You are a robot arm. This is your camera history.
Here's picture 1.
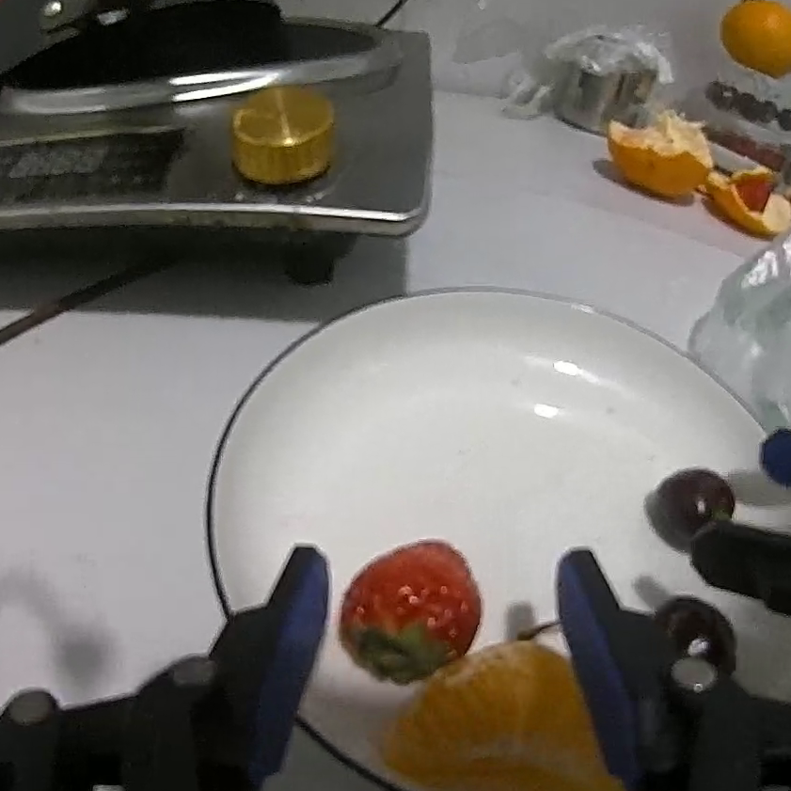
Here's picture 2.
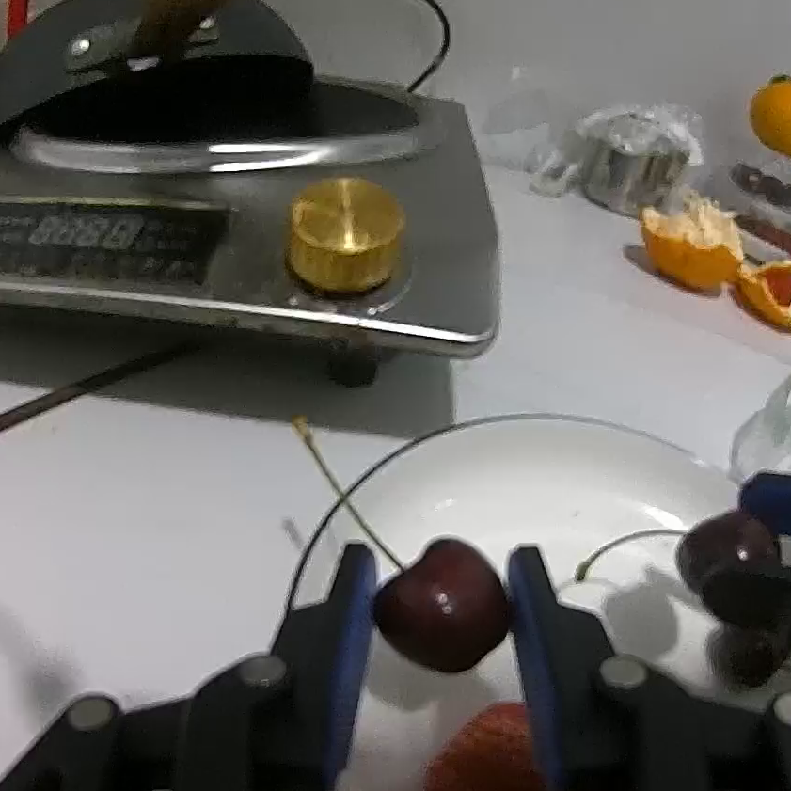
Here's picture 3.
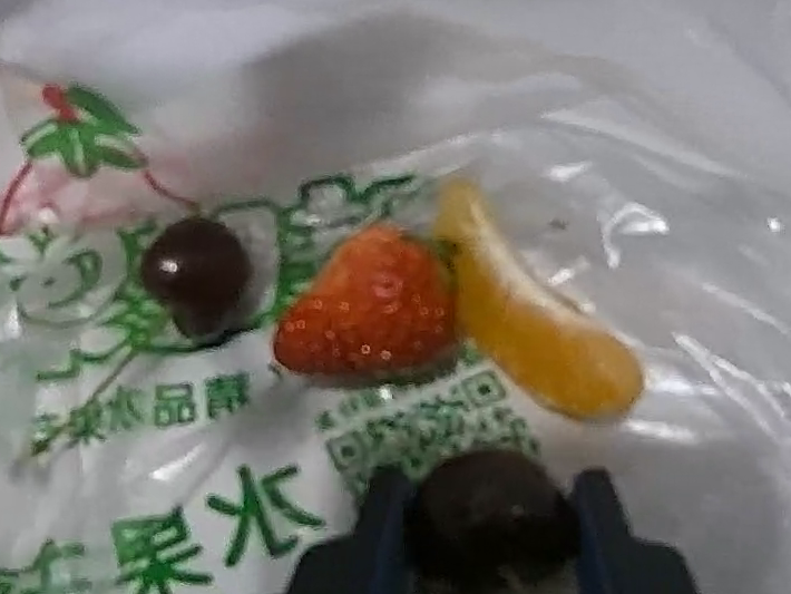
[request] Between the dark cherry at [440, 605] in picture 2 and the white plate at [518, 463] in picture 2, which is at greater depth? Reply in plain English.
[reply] I think the white plate.
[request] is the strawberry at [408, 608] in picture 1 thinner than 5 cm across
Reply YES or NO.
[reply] YES
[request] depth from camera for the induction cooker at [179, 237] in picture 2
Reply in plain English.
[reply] Somewhere near 19.4 cm.
